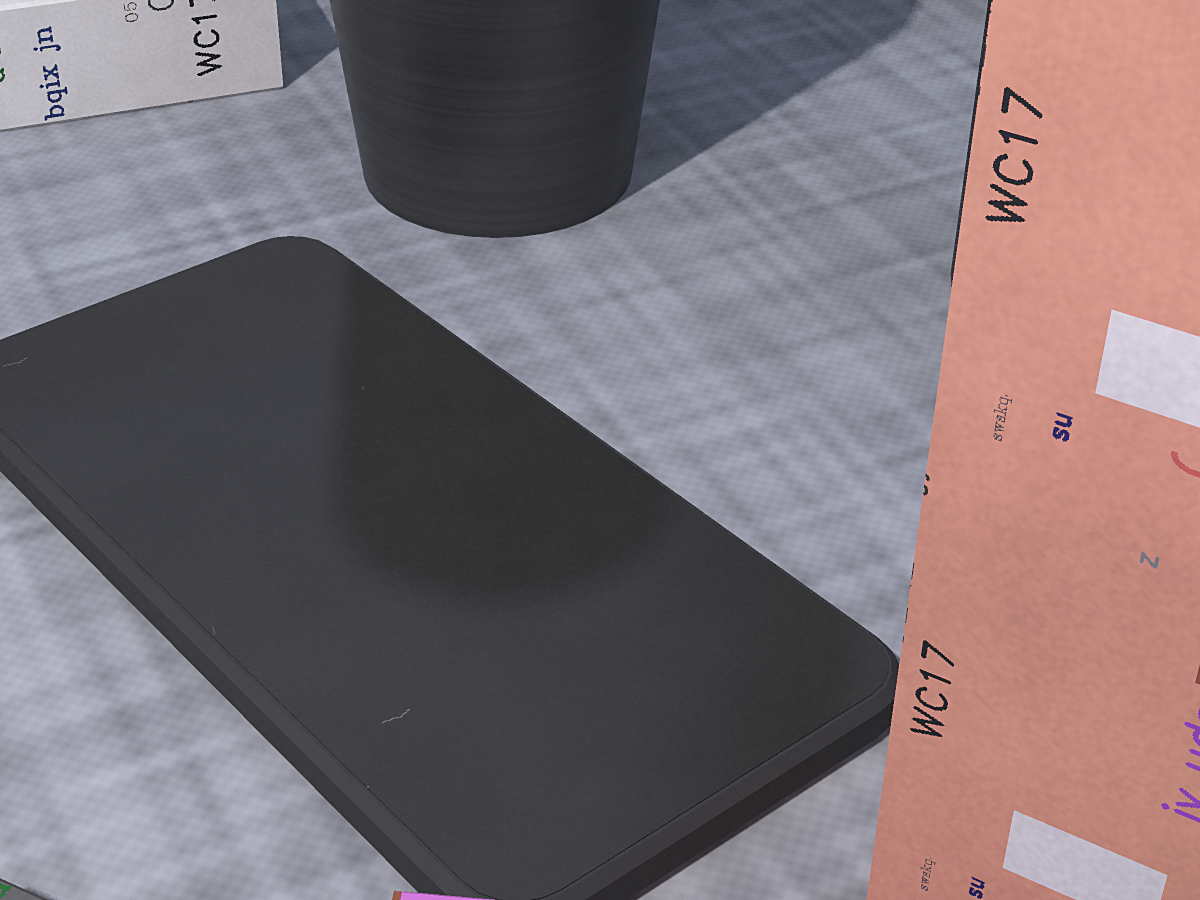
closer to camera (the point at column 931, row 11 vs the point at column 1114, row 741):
the point at column 1114, row 741
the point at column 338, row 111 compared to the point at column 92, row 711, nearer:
the point at column 92, row 711
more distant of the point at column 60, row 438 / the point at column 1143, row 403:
the point at column 60, row 438
